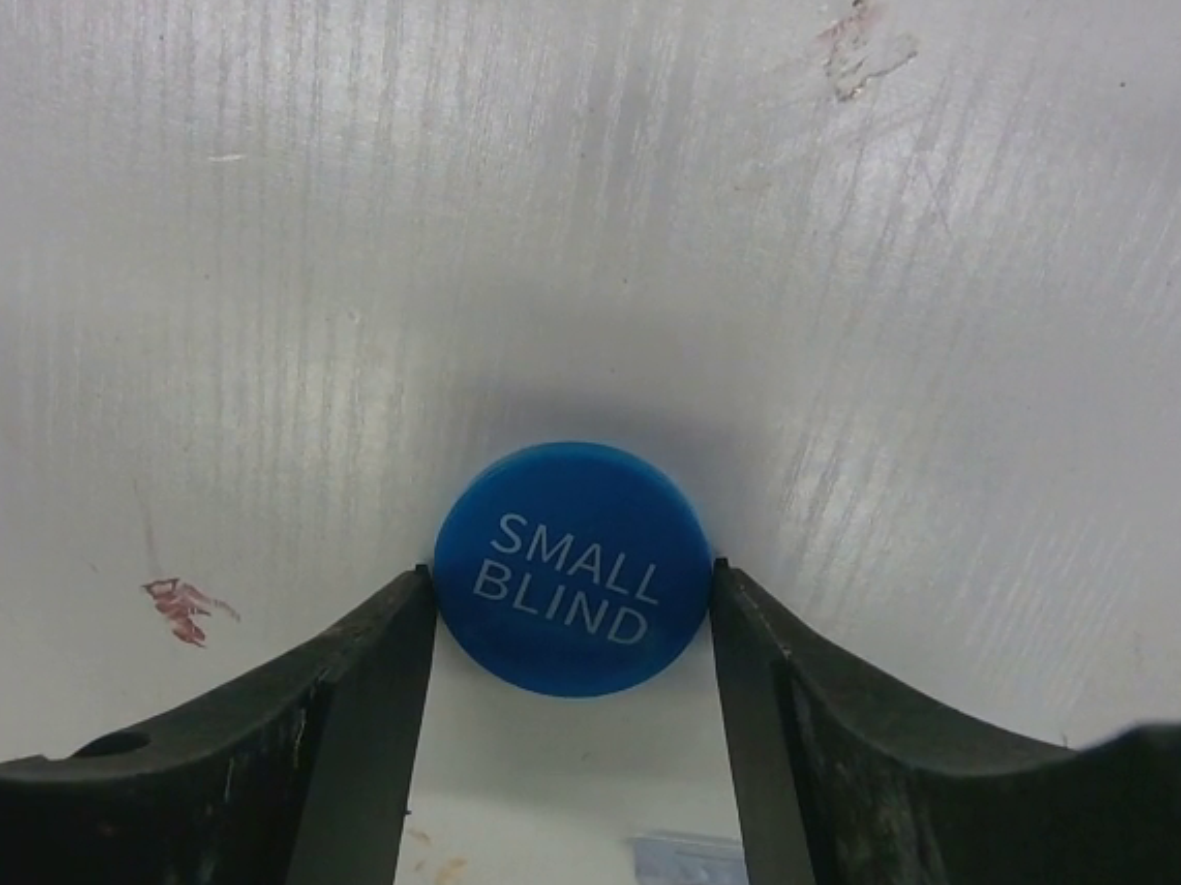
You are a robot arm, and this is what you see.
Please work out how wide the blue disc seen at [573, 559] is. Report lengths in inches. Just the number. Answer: 1.9
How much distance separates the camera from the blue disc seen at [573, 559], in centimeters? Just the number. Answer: 14.2
